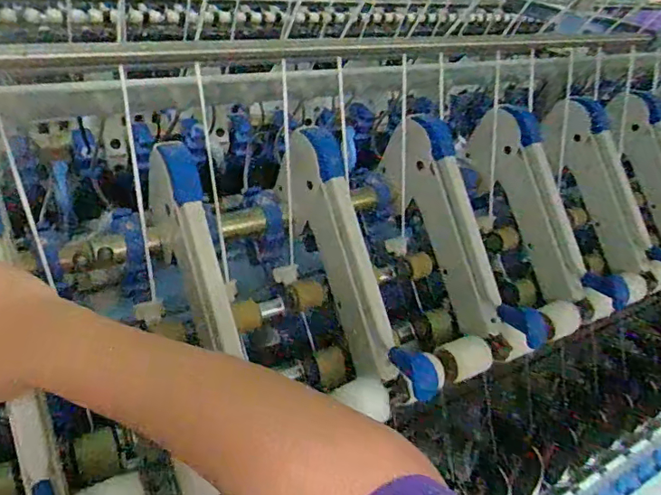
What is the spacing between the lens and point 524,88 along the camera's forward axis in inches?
28.30

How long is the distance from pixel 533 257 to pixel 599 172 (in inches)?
7.79

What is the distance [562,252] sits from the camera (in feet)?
2.018

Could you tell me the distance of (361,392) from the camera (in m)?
0.461

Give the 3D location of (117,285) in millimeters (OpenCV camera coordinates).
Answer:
(-189, 34, 439)

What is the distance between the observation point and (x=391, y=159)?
603mm

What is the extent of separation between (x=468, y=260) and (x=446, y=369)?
4.56 inches

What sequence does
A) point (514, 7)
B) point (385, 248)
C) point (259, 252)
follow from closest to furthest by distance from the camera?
point (259, 252)
point (385, 248)
point (514, 7)

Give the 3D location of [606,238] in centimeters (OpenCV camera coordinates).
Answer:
(38.4, -1.2, 72.3)

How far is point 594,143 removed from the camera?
735mm

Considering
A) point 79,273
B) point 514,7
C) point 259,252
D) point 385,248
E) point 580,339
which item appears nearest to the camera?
point 79,273

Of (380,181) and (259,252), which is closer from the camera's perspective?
(259,252)

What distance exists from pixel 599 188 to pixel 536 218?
0.166m

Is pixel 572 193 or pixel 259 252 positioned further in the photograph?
pixel 572 193

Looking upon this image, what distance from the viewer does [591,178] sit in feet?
2.440

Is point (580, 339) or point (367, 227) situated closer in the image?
point (367, 227)

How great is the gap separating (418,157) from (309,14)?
30.3 cm

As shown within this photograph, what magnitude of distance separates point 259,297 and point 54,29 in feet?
1.265

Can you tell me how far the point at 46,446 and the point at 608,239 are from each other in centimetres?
71.0

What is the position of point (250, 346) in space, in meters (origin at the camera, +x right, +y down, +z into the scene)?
(-0.084, 0.103, 0.521)

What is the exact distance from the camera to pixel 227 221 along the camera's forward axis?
0.508 meters

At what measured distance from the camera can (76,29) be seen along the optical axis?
570 millimetres

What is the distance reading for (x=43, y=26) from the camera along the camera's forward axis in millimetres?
552
